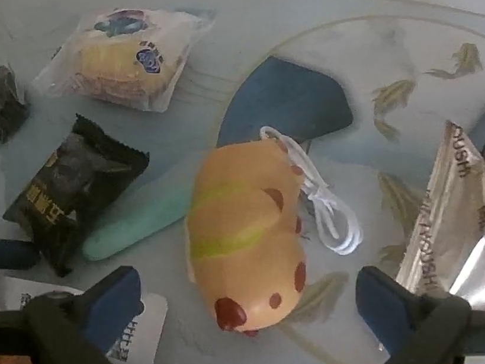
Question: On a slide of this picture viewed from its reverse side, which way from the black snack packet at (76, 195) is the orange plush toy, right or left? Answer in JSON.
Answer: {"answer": "left"}

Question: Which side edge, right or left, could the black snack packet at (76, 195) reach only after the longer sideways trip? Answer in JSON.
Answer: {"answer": "right"}

